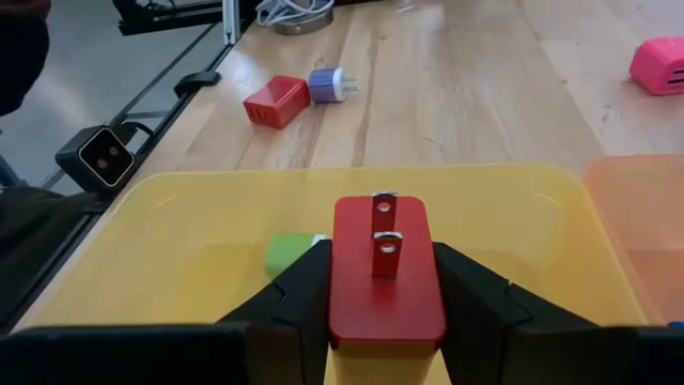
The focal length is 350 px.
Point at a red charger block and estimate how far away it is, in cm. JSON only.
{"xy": [276, 103], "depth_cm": 33.8}
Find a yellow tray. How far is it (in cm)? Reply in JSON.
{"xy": [169, 267], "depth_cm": 23.7}
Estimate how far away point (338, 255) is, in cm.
9.3
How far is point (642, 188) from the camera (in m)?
0.181
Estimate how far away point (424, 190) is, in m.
0.197
